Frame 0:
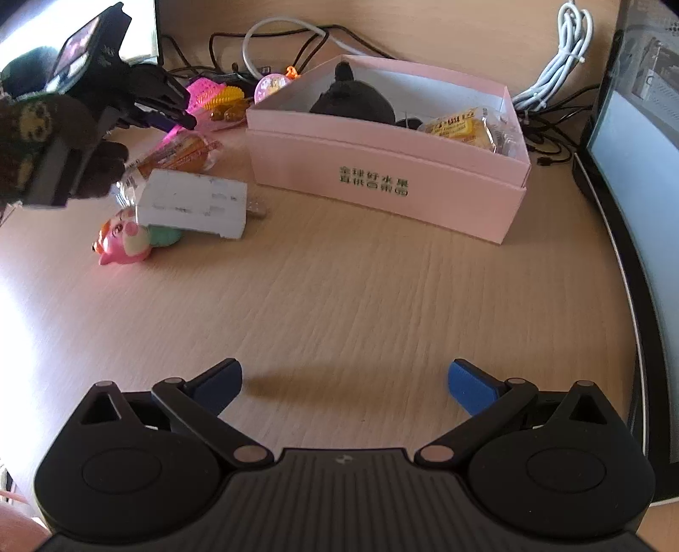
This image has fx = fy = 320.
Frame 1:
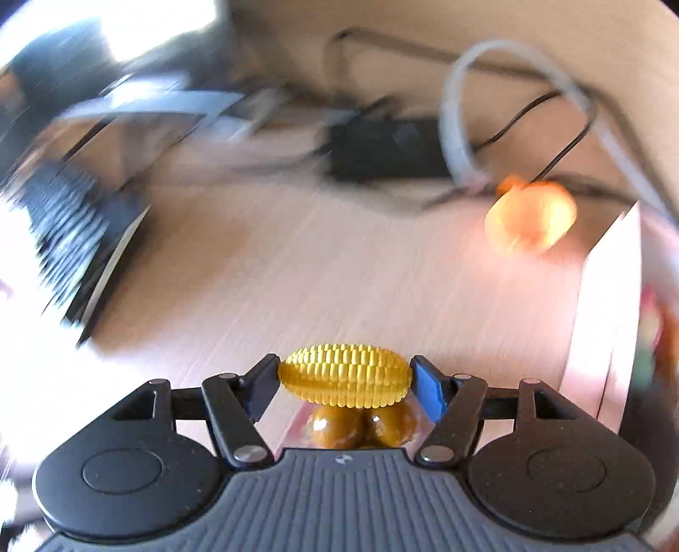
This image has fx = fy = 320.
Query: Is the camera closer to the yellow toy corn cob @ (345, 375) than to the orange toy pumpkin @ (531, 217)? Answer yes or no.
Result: yes
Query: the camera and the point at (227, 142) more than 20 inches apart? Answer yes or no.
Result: no
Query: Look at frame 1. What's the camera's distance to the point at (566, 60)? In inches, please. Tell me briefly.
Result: It's 8.1 inches away.
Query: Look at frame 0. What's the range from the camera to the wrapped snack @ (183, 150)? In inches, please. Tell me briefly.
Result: About 8.9 inches from the camera.
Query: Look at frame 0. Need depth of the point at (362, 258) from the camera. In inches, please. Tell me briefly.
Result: Around 7.7 inches.
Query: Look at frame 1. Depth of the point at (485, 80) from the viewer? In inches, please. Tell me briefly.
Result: The point at (485, 80) sits about 8.6 inches away.
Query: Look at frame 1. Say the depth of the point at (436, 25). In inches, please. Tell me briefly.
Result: About 8.1 inches.
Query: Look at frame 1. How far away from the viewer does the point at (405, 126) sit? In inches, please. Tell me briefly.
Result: It's 8.8 inches away.
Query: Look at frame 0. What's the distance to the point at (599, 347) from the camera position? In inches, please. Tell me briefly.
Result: It's roughly 6.1 inches from the lens.
